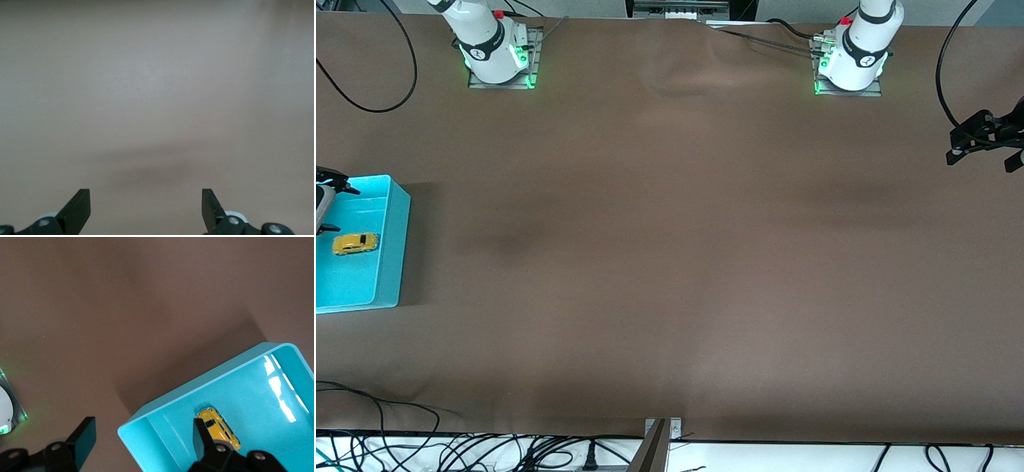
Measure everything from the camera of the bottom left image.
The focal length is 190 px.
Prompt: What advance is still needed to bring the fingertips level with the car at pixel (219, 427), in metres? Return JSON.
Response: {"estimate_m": 0.186}

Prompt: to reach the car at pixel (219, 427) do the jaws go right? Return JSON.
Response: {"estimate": true}

